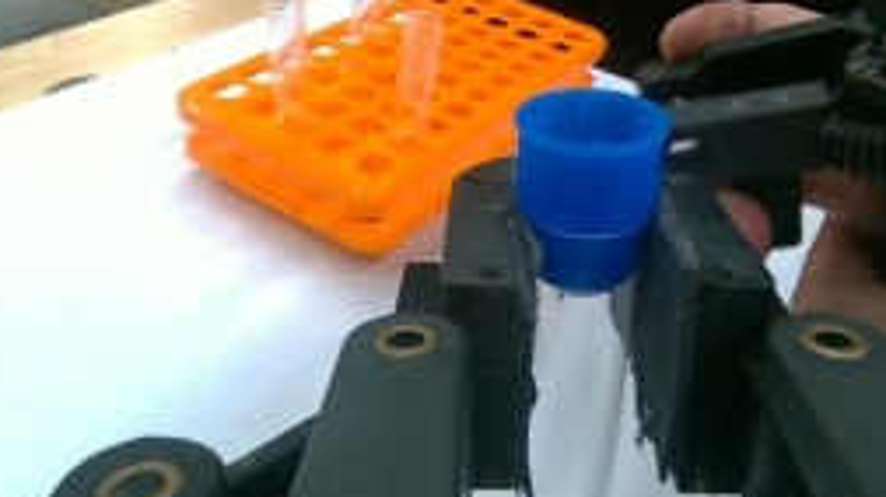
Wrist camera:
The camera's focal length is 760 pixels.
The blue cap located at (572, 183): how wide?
~1.8 cm
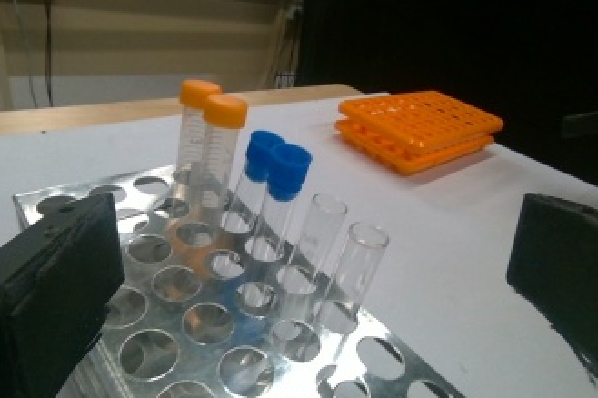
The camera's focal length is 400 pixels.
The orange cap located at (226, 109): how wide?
~2.0 cm
